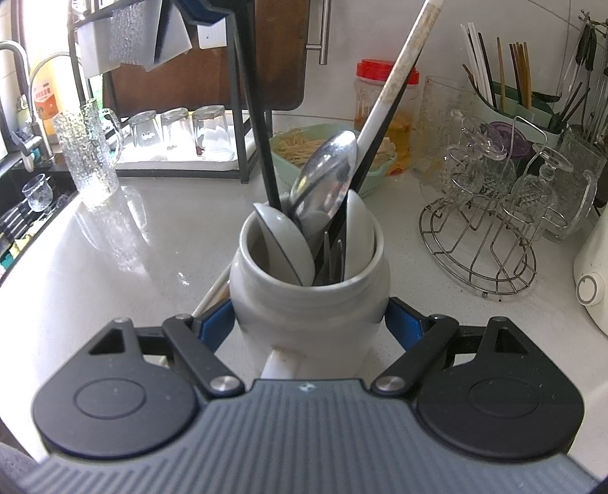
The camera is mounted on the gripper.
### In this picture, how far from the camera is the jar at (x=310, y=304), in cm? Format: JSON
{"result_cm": 9.5}

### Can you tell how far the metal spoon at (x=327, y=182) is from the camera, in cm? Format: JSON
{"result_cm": 10.9}

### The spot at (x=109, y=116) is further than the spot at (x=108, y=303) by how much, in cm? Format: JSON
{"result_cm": 12.6}

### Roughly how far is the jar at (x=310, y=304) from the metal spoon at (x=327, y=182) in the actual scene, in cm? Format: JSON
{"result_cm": 4.7}

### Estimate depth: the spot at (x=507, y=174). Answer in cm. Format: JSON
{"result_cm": 26.4}

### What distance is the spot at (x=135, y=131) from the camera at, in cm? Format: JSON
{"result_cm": 41.1}

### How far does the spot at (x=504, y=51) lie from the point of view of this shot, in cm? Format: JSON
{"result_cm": 30.6}

